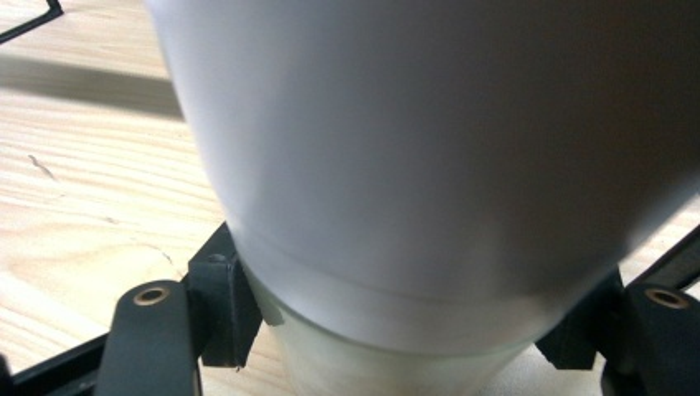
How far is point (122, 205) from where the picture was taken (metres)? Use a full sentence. Seen from the camera, point (122, 205) lies at a depth of 0.197 metres.
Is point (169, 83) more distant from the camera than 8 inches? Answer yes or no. yes
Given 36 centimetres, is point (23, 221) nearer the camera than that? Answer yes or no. yes
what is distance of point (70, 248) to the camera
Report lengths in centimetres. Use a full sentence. The depth of point (70, 248) is 17.8 centimetres.
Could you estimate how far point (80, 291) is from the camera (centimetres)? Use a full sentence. Relative to the camera, point (80, 291) sits at a depth of 16.2 centimetres.
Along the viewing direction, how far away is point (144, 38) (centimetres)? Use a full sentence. In camera coordinates, point (144, 38) has a depth of 34.1 centimetres.
